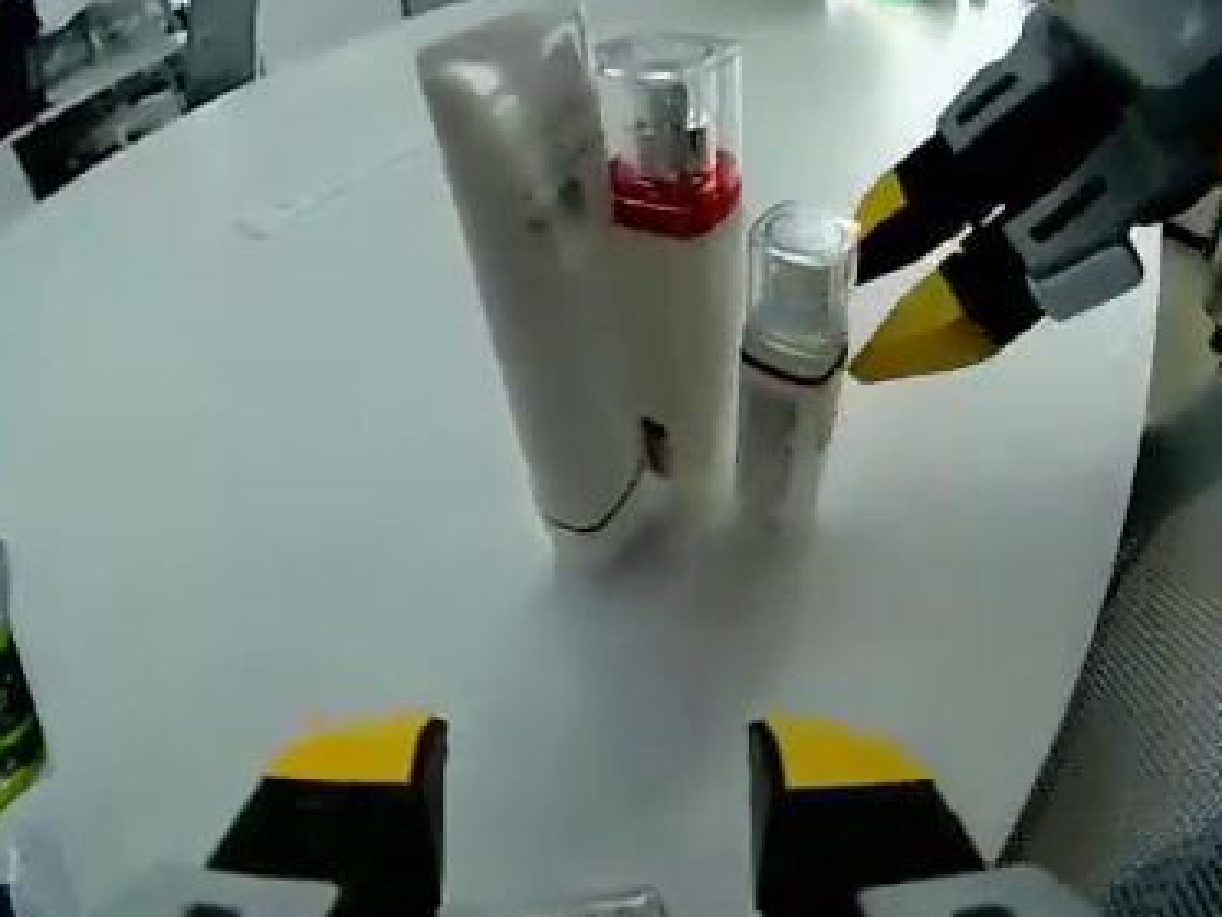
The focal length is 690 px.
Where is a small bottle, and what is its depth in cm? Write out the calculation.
Position in the image: (793, 359)
Edge pixels: (744, 363), (842, 371)
Apparent size = √((842 − 744)² + (371 − 363)²) = 98 px
Real size ≈ 2.9 cm
Distance = focal length × real size ÷ apparent size = 690 × 2.9 ÷ 98 = 20.4 cm
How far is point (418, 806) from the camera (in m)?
0.08
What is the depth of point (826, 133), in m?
0.52
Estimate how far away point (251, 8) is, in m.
1.60
